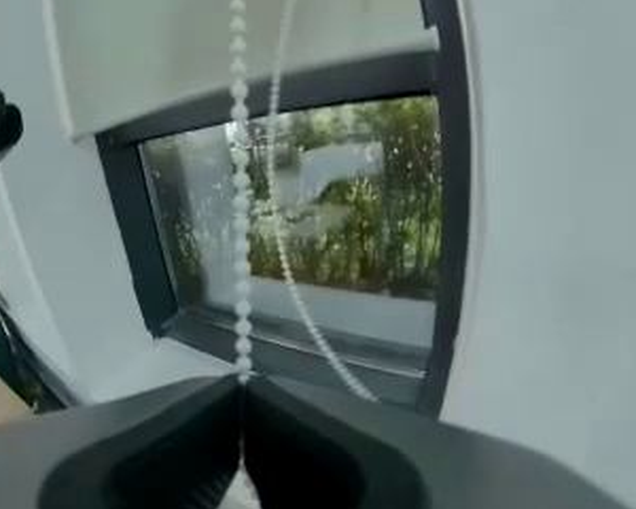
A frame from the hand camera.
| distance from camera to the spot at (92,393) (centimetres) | 68.2 |
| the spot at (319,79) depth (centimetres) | 42.0 |
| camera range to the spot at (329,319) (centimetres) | 81.6 |
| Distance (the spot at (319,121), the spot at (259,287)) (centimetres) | 46.8 |
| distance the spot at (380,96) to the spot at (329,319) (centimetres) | 55.7 |
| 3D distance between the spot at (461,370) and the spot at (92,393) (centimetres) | 84.2 |
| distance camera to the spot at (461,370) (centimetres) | 45.6 |
